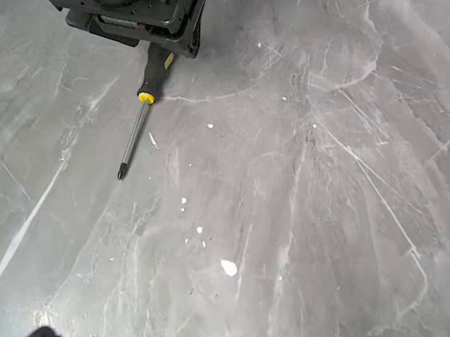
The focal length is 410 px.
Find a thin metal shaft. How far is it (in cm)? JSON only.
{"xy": [143, 114], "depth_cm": 37.2}
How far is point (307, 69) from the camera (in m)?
0.405
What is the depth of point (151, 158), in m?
0.350
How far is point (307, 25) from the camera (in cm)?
44.0
